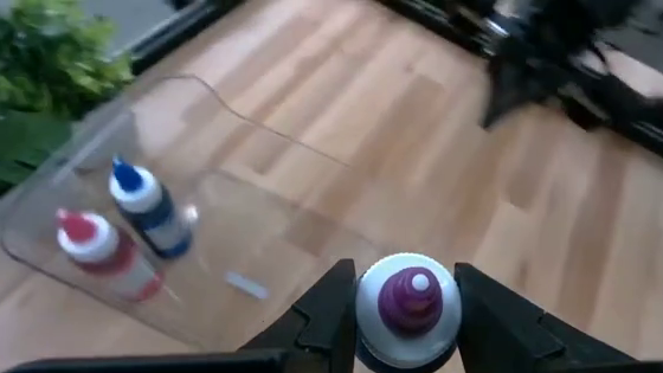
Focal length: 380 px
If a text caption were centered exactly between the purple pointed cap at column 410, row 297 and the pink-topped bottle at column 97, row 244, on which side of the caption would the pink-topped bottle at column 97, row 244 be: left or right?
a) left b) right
a)
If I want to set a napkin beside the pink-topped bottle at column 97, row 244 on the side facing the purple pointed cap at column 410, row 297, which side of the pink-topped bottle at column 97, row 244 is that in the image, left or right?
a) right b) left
a)
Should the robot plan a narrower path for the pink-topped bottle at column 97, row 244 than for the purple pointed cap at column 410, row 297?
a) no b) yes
a)
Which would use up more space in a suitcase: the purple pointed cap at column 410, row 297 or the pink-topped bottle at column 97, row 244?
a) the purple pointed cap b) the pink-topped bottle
b)
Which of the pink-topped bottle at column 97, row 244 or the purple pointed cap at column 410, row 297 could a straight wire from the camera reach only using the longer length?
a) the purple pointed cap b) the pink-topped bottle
b)
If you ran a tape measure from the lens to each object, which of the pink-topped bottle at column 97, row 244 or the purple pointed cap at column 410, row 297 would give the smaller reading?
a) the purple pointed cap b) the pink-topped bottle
a)
